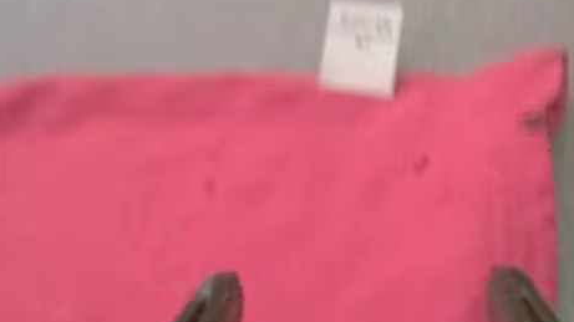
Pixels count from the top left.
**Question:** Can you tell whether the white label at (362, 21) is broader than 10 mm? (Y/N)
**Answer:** Y.

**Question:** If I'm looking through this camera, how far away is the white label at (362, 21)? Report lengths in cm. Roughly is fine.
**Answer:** 21 cm.

